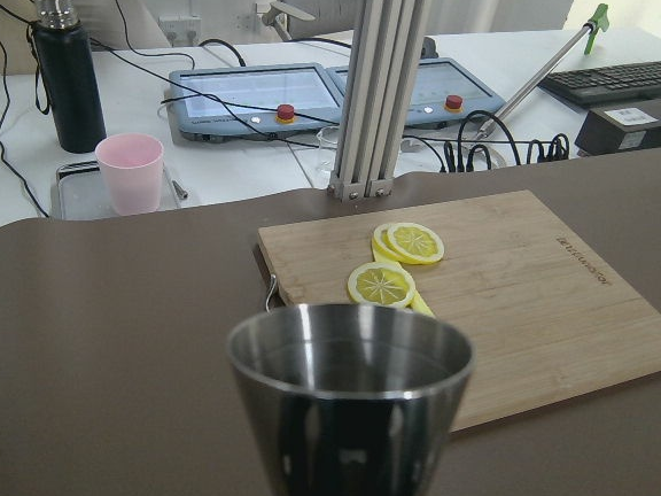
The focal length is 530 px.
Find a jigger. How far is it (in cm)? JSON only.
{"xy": [374, 429], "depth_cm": 17.3}
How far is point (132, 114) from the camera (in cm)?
92.3
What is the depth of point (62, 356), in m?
0.418
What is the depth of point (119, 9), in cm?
117.3
